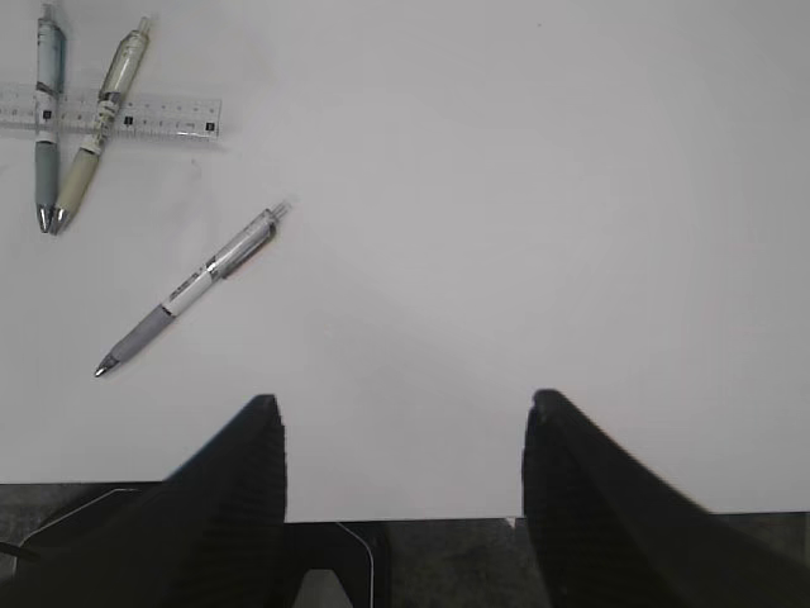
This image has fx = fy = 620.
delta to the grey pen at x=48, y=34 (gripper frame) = left 214 mm, up 51 mm, forward 327 mm
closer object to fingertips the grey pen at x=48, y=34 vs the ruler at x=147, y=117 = ruler
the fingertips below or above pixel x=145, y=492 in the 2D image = above
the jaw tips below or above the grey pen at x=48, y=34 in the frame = below
